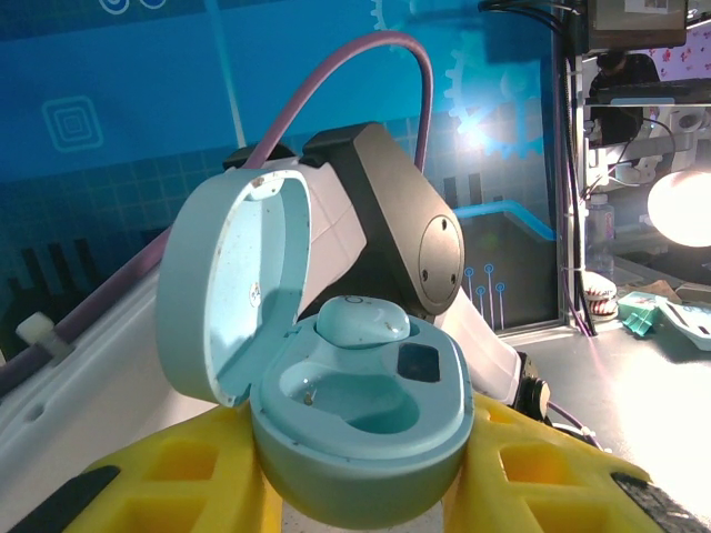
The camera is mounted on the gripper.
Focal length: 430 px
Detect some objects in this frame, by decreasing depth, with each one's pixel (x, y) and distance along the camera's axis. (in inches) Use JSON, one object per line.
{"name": "white round lamp", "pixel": [679, 204], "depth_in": 27.5}
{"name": "black monitor", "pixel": [611, 24], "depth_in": 24.4}
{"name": "light blue earbud", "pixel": [346, 322], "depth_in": 3.7}

